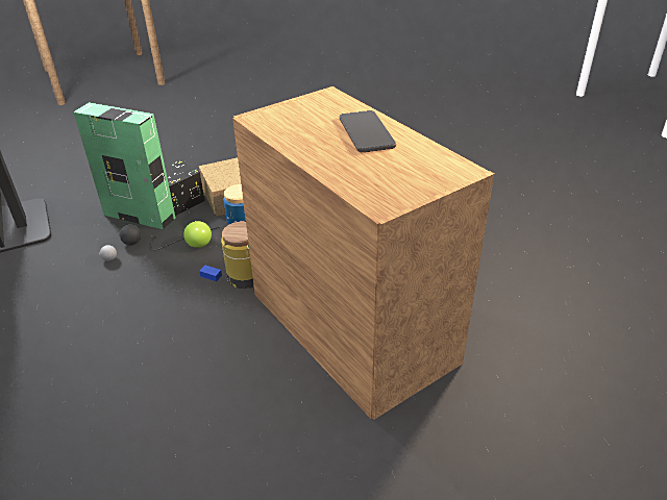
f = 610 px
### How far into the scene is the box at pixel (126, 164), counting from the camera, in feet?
5.1 feet

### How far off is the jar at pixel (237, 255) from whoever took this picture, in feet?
4.5 feet

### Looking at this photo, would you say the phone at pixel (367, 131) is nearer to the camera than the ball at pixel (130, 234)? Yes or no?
yes

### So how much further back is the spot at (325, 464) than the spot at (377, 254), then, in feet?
0.5 feet

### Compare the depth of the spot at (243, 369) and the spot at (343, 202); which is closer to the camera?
the spot at (343, 202)

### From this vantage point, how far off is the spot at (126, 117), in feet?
4.9 feet

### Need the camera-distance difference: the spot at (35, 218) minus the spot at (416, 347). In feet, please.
1.9 feet

